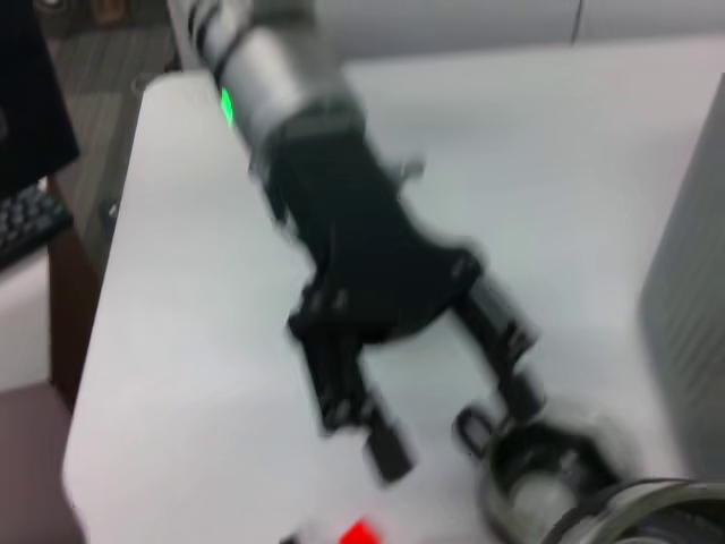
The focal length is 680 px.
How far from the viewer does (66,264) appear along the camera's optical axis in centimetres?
80.4

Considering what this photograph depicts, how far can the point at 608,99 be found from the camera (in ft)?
1.934

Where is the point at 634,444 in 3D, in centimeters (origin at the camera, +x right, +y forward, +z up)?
(14.8, 38.7, -9.4)

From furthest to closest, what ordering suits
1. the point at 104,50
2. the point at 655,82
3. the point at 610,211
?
the point at 104,50 → the point at 655,82 → the point at 610,211

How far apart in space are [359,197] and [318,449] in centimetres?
17.2

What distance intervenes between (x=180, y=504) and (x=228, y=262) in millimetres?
173

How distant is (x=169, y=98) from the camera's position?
608 mm

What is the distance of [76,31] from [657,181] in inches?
80.13

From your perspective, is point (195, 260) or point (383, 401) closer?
point (383, 401)

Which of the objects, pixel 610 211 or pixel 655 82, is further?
pixel 655 82

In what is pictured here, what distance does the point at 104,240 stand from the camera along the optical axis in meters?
1.522

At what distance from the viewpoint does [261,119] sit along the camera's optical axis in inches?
11.63

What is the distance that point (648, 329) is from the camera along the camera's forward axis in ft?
1.380

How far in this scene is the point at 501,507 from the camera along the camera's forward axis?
1.081 ft

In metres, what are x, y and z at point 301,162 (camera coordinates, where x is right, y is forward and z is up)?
(-0.028, 0.283, 0.047)

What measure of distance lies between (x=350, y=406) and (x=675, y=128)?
1.404 ft

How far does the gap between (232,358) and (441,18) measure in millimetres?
413

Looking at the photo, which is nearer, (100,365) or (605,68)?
(100,365)

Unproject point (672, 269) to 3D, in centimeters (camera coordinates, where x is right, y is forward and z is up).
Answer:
(16.8, 38.4, 0.4)

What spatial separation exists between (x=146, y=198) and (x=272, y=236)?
107 mm

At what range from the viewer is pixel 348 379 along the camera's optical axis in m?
0.264

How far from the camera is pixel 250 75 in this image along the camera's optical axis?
0.302m

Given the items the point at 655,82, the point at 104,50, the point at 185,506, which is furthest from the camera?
the point at 104,50
